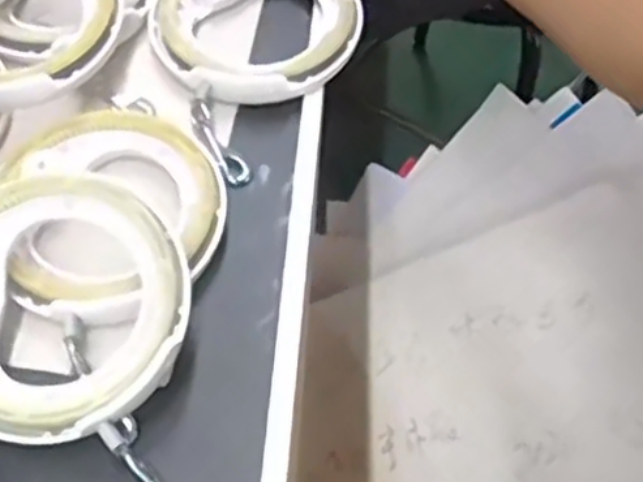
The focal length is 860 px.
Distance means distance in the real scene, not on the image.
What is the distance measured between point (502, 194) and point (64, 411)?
0.602 meters

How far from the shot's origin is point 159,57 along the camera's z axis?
1.748 feet

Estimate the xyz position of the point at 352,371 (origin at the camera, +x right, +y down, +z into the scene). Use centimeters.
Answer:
(3.3, 14.2, 95.8)

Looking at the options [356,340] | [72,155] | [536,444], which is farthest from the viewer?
[356,340]

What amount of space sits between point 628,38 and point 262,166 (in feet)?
0.674

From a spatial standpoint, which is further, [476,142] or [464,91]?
[464,91]

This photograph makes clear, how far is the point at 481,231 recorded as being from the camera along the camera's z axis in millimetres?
885

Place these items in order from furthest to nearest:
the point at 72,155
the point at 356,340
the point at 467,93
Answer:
the point at 467,93
the point at 356,340
the point at 72,155

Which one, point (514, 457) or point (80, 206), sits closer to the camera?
point (80, 206)

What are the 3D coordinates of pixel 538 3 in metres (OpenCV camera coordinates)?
(0.115, -0.127, 0.468)

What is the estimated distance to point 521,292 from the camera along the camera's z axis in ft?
2.773

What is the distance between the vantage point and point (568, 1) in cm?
44.2

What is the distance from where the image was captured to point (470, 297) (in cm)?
87.6

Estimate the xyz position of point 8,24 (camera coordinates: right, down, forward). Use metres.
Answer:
(-0.204, -0.141, 0.541)

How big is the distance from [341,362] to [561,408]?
24.0 centimetres

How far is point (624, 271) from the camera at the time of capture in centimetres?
79.1

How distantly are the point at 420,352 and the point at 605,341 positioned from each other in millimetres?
188

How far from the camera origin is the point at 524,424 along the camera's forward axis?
0.852 meters

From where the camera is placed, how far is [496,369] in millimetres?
865

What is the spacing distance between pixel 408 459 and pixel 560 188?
316 mm

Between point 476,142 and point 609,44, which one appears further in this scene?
point 476,142

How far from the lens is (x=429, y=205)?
928mm

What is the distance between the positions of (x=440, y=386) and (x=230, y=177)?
47.4 cm
